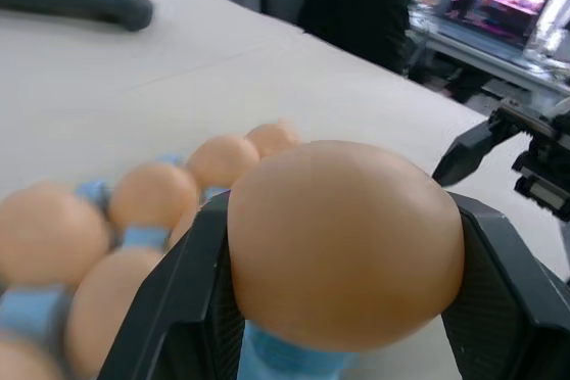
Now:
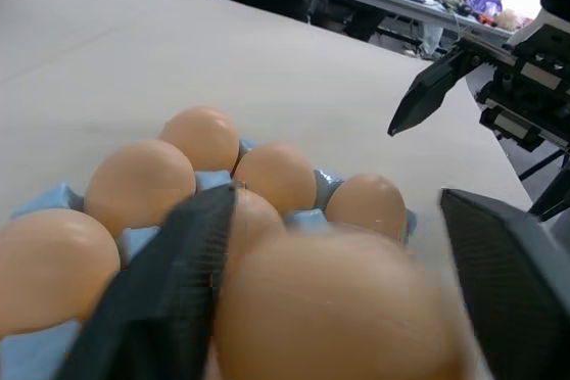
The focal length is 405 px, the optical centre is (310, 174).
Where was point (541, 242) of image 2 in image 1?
on the gripper
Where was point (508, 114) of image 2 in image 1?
[544, 184]
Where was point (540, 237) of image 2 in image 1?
on the gripper
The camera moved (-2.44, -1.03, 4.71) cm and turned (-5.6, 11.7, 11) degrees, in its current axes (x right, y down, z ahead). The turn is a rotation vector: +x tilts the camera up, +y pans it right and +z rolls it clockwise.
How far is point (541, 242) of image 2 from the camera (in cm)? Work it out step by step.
In image 1: it moves with the camera, so can't triangulate
Depth by eye ≈ 7.1 cm
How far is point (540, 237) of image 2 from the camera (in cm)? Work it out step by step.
In image 1: it moves with the camera, so can't triangulate
Depth by eye ≈ 7.2 cm
